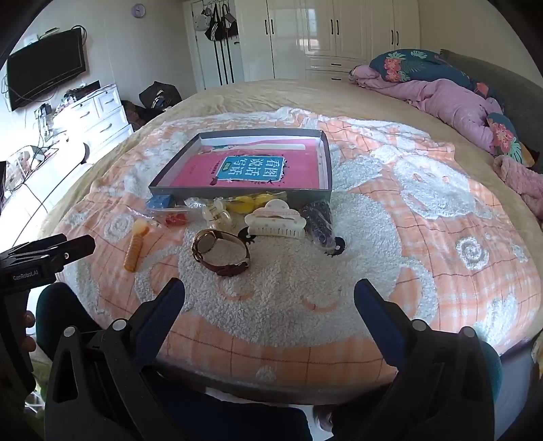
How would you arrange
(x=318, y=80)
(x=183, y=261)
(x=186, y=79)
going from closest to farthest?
(x=183, y=261)
(x=318, y=80)
(x=186, y=79)

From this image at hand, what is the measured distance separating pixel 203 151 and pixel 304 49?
8.151ft

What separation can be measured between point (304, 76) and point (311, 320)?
9.169 ft

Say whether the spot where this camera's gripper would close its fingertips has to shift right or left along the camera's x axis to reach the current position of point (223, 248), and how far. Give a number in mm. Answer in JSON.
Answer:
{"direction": "left", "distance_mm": 58}

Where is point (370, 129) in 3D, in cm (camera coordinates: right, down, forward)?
(27.8, -26.2, 48.7)

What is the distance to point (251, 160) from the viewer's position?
1.325ft

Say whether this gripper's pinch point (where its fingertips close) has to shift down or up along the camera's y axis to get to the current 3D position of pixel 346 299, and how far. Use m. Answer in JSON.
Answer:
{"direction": "down", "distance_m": 0.041}

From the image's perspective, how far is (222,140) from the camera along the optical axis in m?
0.472

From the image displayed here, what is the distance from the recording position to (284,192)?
275 mm

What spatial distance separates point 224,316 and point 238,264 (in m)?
0.065

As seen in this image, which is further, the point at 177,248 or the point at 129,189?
the point at 129,189

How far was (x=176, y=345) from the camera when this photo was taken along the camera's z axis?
0.604 feet

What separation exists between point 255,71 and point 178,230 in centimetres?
272.3

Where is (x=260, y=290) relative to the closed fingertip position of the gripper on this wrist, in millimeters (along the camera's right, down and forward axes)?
(-11, 33, 82)

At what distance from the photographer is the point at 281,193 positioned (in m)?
0.274

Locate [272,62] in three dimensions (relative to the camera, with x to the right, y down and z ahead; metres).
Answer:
(0.031, -2.023, 2.058)

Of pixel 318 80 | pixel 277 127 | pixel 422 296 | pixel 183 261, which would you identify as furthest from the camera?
pixel 318 80

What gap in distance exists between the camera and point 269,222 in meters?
0.256

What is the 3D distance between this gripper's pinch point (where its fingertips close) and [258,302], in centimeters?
8.4

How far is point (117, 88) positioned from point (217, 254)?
2277mm

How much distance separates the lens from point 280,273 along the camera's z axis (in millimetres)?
222

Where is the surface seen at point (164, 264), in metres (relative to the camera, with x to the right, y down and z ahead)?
(-0.138, 0.054, 0.245)

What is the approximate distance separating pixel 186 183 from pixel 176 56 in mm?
3133

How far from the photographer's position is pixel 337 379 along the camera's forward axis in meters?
0.153

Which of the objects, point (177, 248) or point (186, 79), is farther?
point (186, 79)

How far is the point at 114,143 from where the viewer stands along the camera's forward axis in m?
1.214

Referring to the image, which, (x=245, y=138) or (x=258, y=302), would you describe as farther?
(x=245, y=138)
